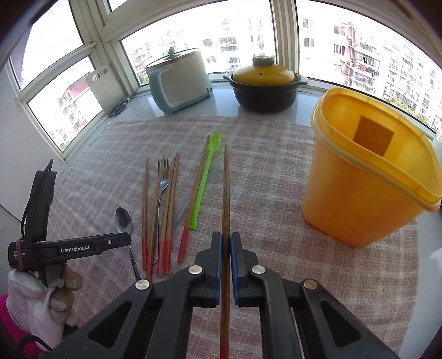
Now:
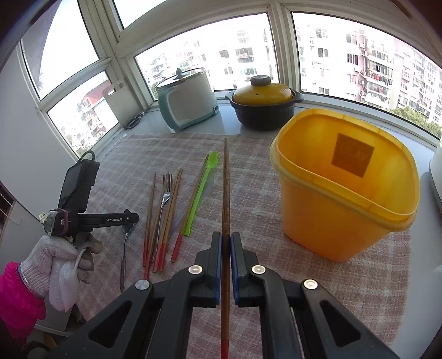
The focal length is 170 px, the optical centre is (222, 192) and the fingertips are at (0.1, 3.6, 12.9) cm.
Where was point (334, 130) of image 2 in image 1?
[357, 112]
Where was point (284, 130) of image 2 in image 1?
[322, 104]
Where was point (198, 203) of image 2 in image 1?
[203, 190]
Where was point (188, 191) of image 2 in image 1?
[189, 178]
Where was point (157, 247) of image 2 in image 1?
[159, 245]
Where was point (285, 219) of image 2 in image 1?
[306, 205]
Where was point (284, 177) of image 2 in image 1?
[336, 152]
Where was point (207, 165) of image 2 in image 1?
[209, 148]
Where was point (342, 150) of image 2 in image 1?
[363, 133]
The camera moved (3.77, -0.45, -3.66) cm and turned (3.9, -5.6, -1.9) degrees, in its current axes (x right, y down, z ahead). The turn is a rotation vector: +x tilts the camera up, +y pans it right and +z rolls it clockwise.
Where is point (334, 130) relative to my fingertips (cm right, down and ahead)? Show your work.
In image 1: (357, 112)
Lens distortion: too large to triangulate
Estimated depth ≈ 15.8 cm
Right of the camera ≈ 13.0 cm
Down from the camera ≈ -7.2 cm
Offset = (right, down, depth) − fingertips = (13.0, -7.2, 15.8) − (0.1, 3.6, 12.9) = (12.9, -10.8, 2.9) cm
Would closing now pinch that exact spot? no
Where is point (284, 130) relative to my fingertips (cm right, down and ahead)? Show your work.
In image 1: (322, 104)
Lens distortion: too large to triangulate
Estimated depth ≈ 14.5 cm
Right of the camera ≈ 5.7 cm
Down from the camera ≈ -5.8 cm
Offset = (right, down, depth) − fingertips = (5.7, -5.8, 14.5) − (0.1, 3.6, 12.9) = (5.6, -9.4, 1.6) cm
Would closing now pinch that exact spot? no
